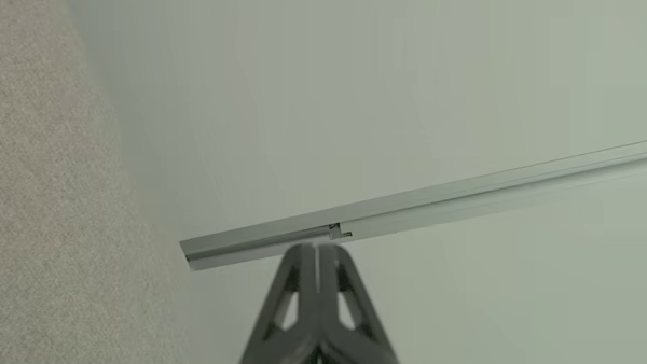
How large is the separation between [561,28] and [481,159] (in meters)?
0.206

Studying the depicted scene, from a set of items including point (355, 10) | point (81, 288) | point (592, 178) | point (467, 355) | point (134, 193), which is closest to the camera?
point (81, 288)

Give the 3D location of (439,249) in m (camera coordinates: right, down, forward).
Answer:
(0.195, 0.112, 0.870)

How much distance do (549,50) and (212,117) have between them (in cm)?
47.1

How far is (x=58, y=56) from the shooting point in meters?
0.361

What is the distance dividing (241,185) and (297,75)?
0.189 m

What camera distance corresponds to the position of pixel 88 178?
1.139 feet

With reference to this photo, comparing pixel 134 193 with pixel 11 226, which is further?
pixel 134 193

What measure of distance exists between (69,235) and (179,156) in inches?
19.26

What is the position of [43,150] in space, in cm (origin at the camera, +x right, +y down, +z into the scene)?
(-15.8, -1.8, 30.2)

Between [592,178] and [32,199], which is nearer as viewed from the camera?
[32,199]

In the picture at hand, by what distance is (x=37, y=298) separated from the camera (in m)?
0.258

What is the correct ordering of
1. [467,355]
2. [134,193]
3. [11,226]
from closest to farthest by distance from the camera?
[11,226], [134,193], [467,355]

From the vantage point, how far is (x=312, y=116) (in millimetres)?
759

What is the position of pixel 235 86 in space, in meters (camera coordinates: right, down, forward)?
(-0.119, -0.131, 0.738)

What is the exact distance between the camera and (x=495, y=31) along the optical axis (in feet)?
2.330

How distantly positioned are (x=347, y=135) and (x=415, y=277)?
0.289m

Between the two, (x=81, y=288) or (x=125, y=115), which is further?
(x=125, y=115)

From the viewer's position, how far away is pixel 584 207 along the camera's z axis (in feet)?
2.754

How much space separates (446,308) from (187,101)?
0.560 m

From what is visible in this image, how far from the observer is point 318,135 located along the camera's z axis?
2.532 feet

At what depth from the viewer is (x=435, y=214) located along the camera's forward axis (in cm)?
84.1

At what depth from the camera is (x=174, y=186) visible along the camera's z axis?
0.802 metres
